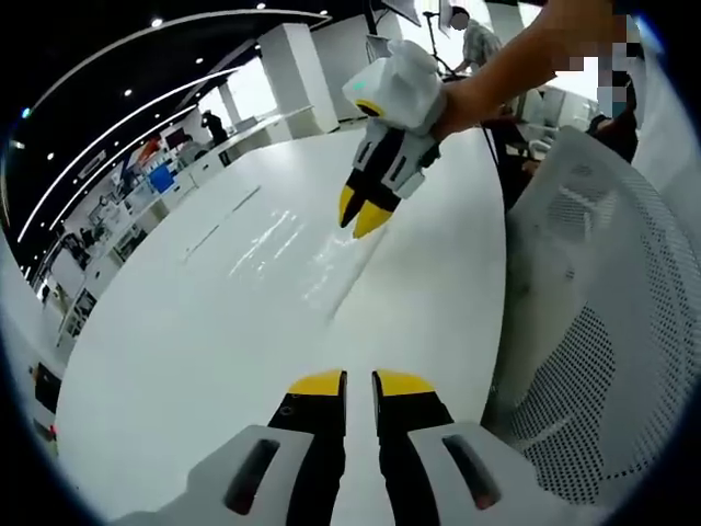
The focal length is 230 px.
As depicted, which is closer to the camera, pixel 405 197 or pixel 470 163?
pixel 405 197

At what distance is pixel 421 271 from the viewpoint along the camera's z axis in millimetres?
258

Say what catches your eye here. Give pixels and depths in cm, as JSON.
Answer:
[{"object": "resealable bag", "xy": [290, 252], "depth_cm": 33.7}]

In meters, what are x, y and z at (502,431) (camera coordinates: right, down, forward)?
(0.117, 0.133, 0.122)

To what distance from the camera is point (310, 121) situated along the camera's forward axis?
3173 millimetres

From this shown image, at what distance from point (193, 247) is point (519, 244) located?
0.635m

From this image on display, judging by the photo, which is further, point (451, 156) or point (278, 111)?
point (278, 111)

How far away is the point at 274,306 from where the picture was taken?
27.2cm

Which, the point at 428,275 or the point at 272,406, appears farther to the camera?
the point at 428,275

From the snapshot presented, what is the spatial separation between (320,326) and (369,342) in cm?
5.8

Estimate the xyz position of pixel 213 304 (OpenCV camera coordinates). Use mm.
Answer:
(-219, 59, 302)

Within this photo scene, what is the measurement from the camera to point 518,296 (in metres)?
0.202

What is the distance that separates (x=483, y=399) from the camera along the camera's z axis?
0.482 ft

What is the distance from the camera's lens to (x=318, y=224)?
37.2 centimetres

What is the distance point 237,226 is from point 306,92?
3.672 m

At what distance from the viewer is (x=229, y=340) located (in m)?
0.249

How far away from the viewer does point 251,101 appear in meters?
3.460

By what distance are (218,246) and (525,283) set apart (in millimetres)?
517
